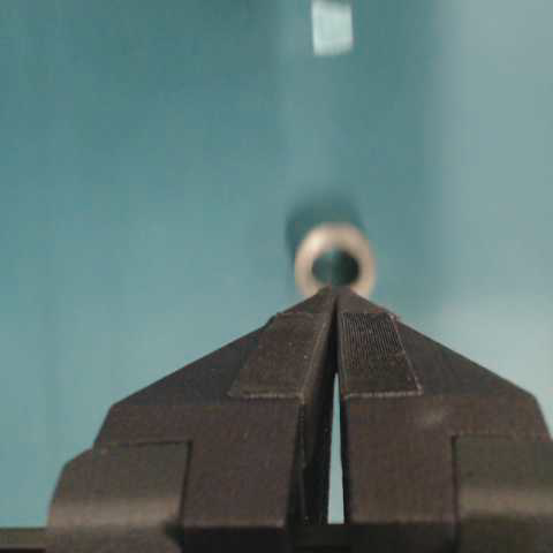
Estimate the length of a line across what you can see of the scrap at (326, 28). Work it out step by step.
Real size ≈ 1.2 cm
Endpoints: (311, 28), (353, 28)
Size in the image = 353 − 311 = 42 px
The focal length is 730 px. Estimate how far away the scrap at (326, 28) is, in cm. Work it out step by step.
Distance = focal length × real size ÷ size in the image = 730 × 1.2 ÷ 42 = 20.9 cm
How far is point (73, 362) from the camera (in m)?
0.222
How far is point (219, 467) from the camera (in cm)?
7.2
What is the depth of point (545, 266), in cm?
22.2
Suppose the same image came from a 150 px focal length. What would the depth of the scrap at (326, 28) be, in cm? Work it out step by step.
Distance = focal length × real size ÷ size in the image = 150 × 1.2 ÷ 42 = 4.3 cm
